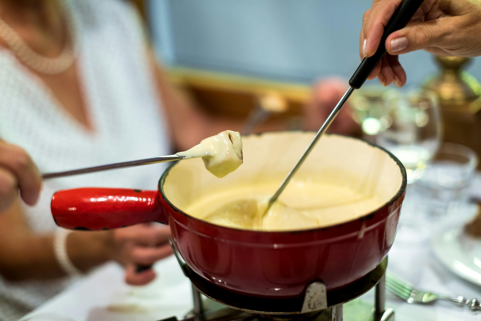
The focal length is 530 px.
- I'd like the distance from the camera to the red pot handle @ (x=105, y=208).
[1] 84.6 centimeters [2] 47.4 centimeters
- 2
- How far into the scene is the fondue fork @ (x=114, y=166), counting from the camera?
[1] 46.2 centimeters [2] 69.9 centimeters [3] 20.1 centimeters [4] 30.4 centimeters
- 1
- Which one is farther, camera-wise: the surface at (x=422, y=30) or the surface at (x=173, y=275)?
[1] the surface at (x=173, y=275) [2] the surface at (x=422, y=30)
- 1
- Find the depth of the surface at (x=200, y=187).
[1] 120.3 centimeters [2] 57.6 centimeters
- 2
